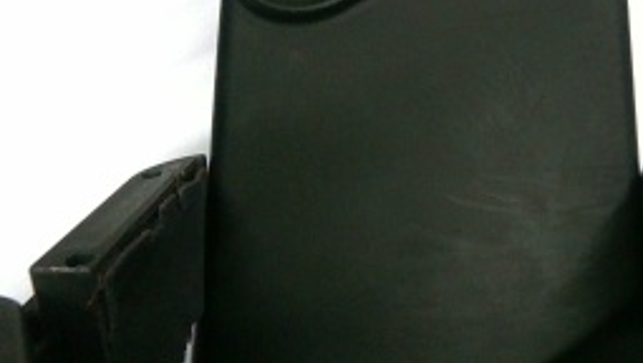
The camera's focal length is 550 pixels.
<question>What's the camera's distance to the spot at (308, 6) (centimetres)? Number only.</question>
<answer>8.5</answer>
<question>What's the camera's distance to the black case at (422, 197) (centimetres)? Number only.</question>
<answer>8.0</answer>
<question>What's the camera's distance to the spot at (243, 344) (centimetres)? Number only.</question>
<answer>8.5</answer>
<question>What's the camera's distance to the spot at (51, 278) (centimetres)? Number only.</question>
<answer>6.5</answer>
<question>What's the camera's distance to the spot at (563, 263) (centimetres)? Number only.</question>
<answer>7.7</answer>
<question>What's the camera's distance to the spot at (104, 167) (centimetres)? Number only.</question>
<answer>17.0</answer>
